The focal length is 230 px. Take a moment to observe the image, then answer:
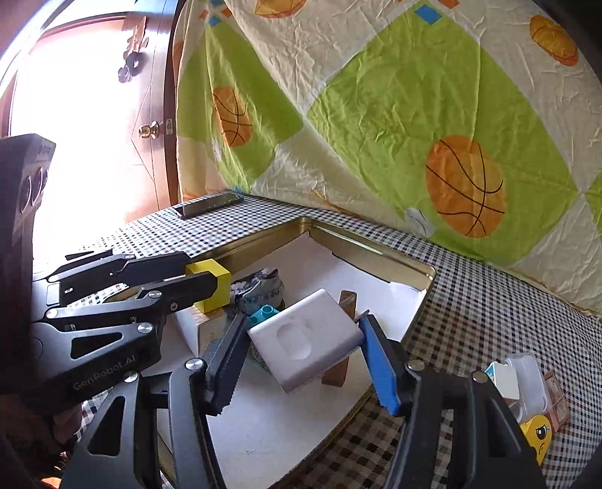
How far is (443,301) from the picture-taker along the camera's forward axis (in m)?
0.255

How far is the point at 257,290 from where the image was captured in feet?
0.641

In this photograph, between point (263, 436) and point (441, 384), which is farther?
point (263, 436)

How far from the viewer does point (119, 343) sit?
0.065 metres

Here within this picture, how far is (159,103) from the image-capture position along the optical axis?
0.511 meters

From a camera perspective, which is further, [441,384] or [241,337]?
[241,337]

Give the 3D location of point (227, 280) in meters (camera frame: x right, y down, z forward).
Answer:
(-0.054, 0.015, 0.156)

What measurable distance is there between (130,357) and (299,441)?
116 mm

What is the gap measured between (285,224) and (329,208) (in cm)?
20.1

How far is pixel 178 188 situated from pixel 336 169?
0.549 m

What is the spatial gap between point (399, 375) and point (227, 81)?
61.7 cm

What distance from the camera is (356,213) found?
450 mm

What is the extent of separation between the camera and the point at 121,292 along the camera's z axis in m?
0.162

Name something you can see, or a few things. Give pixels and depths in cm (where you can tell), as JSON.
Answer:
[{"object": "yellow face toy", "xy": [538, 436]}, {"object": "tray", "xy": [376, 245], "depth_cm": 27.2}, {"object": "white moulded block", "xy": [309, 338], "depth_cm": 10.2}]

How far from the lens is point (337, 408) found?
14.0 centimetres

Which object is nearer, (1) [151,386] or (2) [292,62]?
(1) [151,386]

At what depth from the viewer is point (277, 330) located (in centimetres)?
10.5

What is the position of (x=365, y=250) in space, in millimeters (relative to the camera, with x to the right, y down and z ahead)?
(77, -10, 284)
